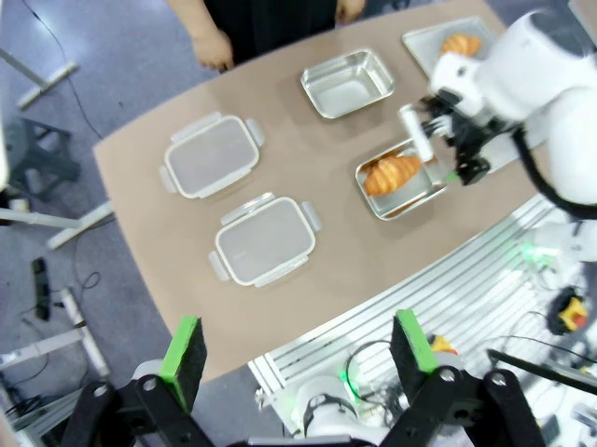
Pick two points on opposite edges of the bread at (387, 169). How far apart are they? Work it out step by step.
Actual size ~ 6.8 cm
Endpoints: (381, 159), (399, 186)
Size in pixels = sqrt((399 - 381)**2 + (186 - 159)**2) = 32 px
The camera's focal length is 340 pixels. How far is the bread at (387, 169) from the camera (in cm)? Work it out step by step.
Distance = focal length * actual size / size in pixels = 340 * 6.8 / 32 = 72.2 cm
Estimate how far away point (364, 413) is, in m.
0.763
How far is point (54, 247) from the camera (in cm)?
152.1
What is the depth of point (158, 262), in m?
0.679
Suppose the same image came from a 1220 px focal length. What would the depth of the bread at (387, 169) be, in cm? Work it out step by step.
Distance = focal length * actual size / size in pixels = 1220 * 6.8 / 32 = 259.2 cm
